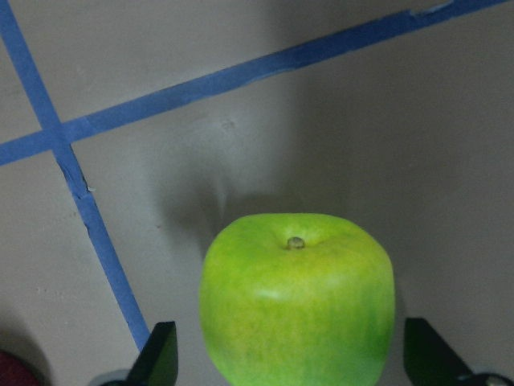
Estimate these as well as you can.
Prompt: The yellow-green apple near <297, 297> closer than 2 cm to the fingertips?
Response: No

